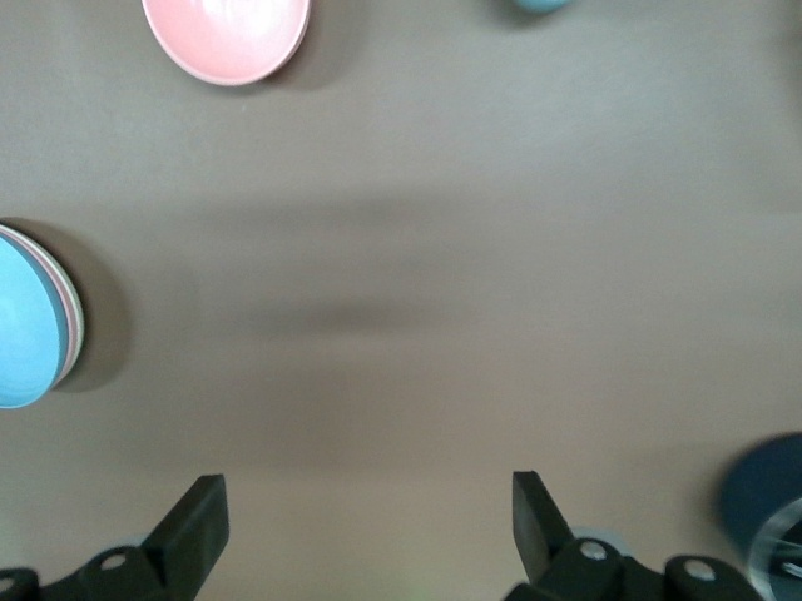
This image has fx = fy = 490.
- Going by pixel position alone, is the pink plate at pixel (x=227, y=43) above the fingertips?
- Yes
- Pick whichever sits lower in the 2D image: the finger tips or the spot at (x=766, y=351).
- The finger tips
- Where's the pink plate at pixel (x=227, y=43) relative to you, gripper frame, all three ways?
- Left 142 millimetres, then up 256 millimetres, then forward 292 millimetres
